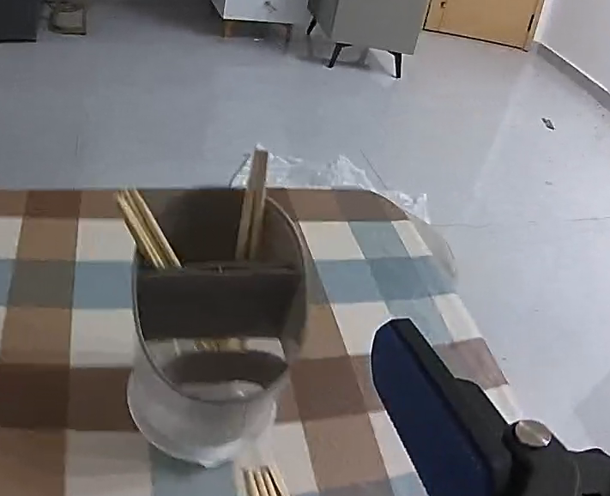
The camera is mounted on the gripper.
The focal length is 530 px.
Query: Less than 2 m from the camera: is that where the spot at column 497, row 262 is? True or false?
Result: true
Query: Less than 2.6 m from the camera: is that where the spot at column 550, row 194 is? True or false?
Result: true
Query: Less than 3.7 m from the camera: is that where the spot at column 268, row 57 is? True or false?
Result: true
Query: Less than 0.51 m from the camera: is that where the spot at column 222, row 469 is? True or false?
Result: true
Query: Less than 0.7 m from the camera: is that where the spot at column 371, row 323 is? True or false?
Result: true
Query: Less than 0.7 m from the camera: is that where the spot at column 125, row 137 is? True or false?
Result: false
